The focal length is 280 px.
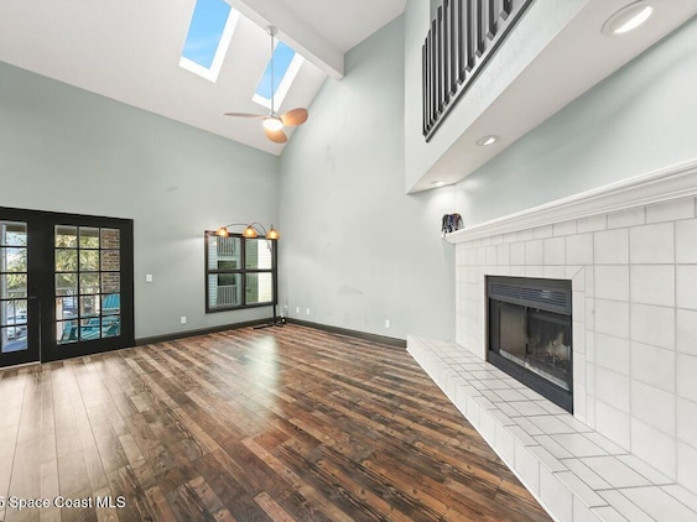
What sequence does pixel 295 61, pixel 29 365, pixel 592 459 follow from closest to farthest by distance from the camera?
pixel 592 459 → pixel 29 365 → pixel 295 61

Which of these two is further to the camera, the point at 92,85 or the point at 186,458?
the point at 92,85

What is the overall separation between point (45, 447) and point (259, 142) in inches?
231

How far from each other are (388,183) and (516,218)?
2547 mm

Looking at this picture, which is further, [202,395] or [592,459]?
[202,395]

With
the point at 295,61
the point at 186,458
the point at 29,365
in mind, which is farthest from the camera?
the point at 295,61

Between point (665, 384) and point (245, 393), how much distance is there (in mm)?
3112

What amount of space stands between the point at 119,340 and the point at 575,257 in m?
6.11

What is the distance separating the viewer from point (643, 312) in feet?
4.65

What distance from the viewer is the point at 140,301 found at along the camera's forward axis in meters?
4.85

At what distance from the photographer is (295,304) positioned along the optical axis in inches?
249

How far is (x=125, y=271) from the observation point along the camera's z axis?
474cm

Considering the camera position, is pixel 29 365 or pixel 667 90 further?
pixel 29 365

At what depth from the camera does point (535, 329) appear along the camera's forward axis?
7.76 feet

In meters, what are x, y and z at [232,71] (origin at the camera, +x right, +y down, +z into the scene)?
(-2.04, -3.34, 4.95)

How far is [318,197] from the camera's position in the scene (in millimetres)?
5799

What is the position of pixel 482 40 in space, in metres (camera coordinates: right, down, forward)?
(0.91, -1.50, 1.87)

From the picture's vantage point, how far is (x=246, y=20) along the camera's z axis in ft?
14.7

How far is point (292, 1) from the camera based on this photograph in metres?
4.12

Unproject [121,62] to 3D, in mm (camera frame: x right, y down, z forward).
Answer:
(-3392, -2980, 4253)

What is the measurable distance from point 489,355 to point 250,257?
521cm

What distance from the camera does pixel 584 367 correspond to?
5.73 feet

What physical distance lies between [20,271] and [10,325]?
74cm
